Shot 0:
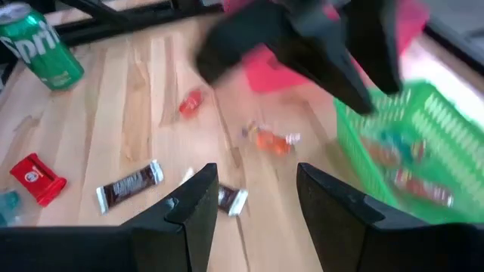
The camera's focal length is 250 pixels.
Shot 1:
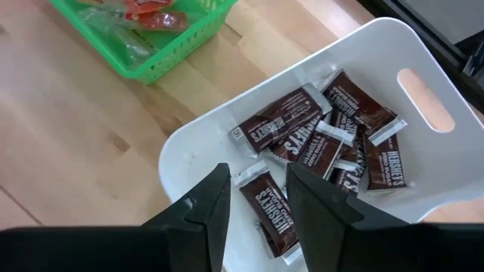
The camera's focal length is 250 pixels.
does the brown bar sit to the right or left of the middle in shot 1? right
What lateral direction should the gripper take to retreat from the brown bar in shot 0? right
